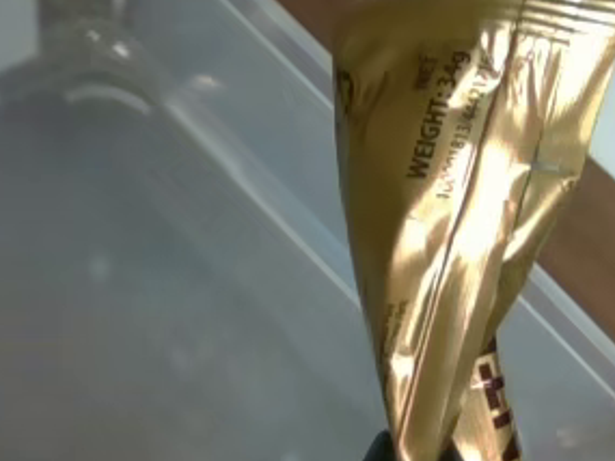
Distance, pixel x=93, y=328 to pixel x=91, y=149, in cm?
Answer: 9.1 cm.
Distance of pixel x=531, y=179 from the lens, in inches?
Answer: 3.2 in.
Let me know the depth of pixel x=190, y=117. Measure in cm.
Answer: 38.0 cm.
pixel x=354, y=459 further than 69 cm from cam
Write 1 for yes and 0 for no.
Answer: 0
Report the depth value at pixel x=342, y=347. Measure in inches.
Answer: 13.9 in.
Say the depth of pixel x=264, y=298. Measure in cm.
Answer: 35.2 cm.
